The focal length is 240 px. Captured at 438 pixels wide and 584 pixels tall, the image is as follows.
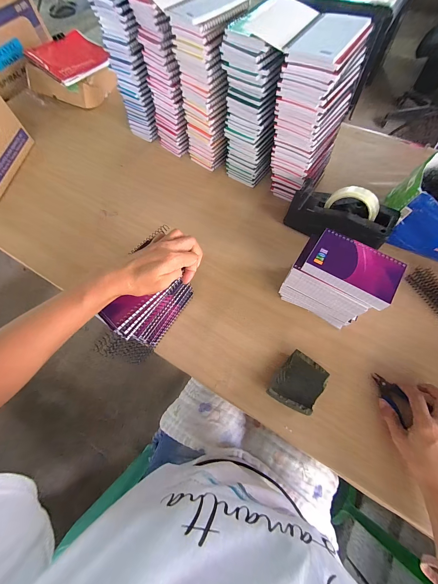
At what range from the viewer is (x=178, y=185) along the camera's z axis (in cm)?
66.8

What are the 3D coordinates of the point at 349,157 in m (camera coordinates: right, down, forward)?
(0.365, -0.375, 0.672)

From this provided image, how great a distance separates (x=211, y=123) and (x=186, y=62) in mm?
115

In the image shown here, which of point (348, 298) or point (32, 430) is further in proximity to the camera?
point (32, 430)

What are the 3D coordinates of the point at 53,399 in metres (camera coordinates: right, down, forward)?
(-0.855, 0.556, 1.245)

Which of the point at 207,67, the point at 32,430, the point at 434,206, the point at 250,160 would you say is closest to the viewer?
the point at 434,206

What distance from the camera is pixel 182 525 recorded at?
0.676 ft

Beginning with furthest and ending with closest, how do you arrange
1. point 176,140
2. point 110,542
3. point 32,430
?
point 32,430, point 176,140, point 110,542

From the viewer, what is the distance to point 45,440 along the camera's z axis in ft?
3.870

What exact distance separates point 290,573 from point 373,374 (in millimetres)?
327

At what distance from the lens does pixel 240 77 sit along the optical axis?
17.75 inches

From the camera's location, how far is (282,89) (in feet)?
1.374

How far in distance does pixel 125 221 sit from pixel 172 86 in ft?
1.084

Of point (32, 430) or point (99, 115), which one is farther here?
point (32, 430)

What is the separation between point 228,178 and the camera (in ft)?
2.168

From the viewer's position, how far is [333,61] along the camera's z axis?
35.3 cm

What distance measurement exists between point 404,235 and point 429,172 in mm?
179

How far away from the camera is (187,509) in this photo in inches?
8.75

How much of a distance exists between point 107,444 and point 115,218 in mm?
1181

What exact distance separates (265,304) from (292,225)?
0.202m

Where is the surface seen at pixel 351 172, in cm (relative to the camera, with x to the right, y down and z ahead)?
(35.7, -32.3, 64.8)

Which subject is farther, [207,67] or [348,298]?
[207,67]

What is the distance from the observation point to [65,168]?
71.5cm
